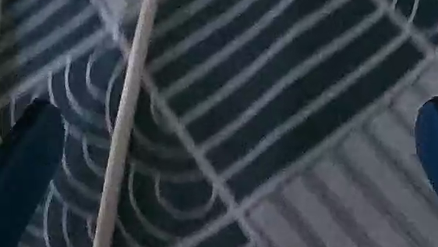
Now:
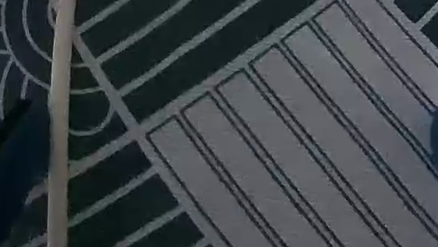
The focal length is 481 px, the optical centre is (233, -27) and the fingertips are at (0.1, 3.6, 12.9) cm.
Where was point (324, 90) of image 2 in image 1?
[402, 167]
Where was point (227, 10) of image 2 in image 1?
[313, 98]
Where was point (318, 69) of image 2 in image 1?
[396, 148]
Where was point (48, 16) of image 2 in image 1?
[152, 110]
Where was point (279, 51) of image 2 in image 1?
[360, 134]
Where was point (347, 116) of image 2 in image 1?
[424, 187]
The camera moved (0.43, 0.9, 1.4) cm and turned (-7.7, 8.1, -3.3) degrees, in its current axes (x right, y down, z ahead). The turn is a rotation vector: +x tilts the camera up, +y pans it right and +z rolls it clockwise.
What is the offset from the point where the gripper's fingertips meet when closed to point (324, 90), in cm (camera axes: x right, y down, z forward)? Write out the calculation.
Same point in image 1: (402, 167)
Lens distortion: too large to triangulate
Depth ≈ 11.8 cm
Right of the camera = (x - centre x) × depth / focal length = (324 - 233) × 11.8 / 481 = 2.2 cm
Down from the camera = (y - centre y) × depth / focal length = (90 - (-27)) × 11.8 / 481 = 2.9 cm
Offset = (right, down, depth) - fingertips = (2.2, 2.9, 11.8) - (0.1, 3.6, 12.9) = (2.1, -0.7, -1.1) cm
Between the fingers? maybe
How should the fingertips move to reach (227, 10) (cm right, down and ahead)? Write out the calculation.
Same point in image 1: (313, 98)
Lens distortion: too large to triangulate
Depth ≈ 12.8 cm
Right of the camera = (x - centre x) × depth / focal length = (227 - 233) × 12.8 / 481 = -0.2 cm
Down from the camera = (y - centre y) × depth / focal length = (10 - (-27)) × 12.8 / 481 = 1.0 cm
Offset = (right, down, depth) - fingertips = (-0.2, 1.0, 12.8) - (0.1, 3.6, 12.9) = (-0.3, -2.6, -0.1) cm
Between the fingers? no
